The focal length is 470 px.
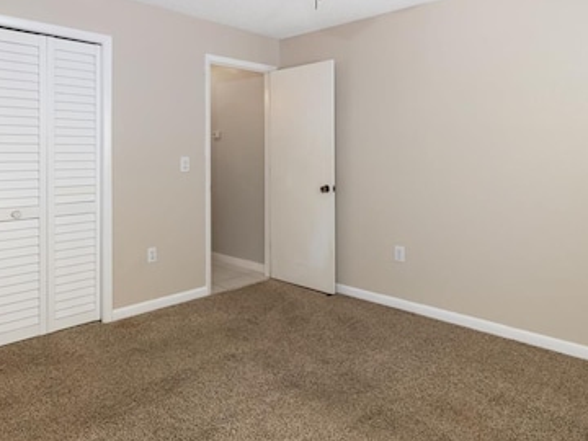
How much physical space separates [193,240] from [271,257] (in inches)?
37.3

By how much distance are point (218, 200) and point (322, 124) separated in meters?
1.91

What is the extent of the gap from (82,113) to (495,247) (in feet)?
9.77

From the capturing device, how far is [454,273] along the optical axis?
3.47 meters

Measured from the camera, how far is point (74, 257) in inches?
126

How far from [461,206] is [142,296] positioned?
2.45 m

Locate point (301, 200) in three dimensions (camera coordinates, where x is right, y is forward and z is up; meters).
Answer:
(0.06, 4.23, 0.19)

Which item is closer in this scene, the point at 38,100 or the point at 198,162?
the point at 38,100

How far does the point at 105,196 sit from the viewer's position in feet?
10.8

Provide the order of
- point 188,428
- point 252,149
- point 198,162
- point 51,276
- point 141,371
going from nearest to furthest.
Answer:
point 188,428 → point 141,371 → point 51,276 → point 198,162 → point 252,149

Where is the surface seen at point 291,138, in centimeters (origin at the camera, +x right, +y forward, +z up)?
(-3, 423, 76)

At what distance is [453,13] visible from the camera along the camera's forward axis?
3.27m

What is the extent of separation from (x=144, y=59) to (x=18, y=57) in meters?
0.87

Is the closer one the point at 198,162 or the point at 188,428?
the point at 188,428

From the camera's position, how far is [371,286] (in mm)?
3951

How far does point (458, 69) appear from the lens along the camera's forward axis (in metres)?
3.30

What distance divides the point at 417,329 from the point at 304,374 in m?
1.08

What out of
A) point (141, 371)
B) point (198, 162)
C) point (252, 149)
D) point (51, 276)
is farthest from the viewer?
point (252, 149)

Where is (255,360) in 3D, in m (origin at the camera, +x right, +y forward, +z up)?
(-0.24, 2.81, -0.82)

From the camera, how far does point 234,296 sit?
13.2 ft

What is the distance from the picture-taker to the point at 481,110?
3.23 m

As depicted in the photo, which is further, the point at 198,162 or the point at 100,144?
the point at 198,162

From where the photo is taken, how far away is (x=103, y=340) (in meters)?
3.03
